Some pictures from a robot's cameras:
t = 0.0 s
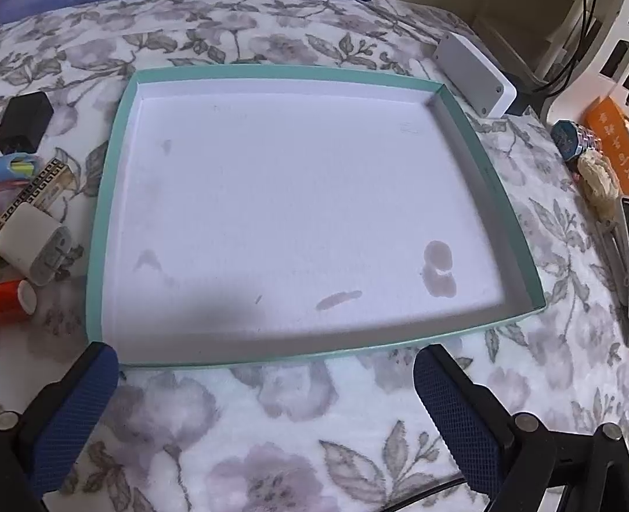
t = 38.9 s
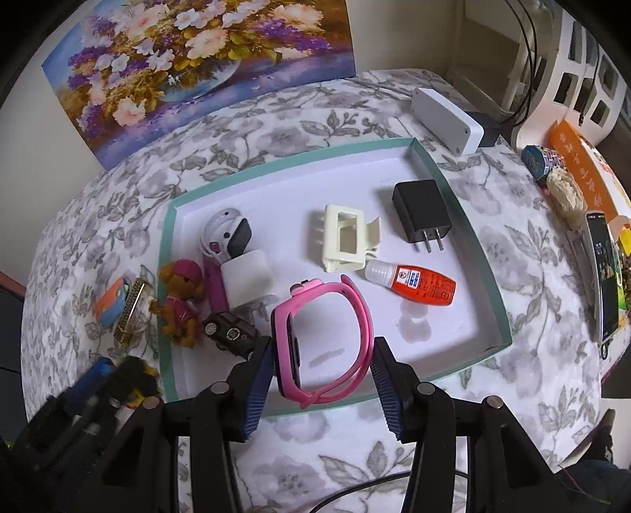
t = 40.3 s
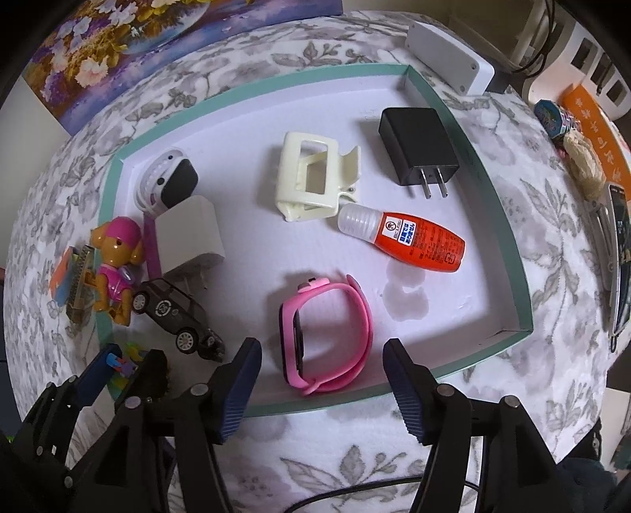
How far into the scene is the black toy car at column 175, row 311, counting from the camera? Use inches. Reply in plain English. Roughly 5 inches from the viewpoint.
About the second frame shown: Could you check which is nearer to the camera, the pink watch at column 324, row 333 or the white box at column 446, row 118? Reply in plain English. Should be the pink watch.
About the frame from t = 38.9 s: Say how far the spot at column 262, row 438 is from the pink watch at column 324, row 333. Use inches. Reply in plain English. It's about 4 inches.
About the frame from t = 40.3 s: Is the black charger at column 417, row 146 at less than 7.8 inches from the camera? Yes.
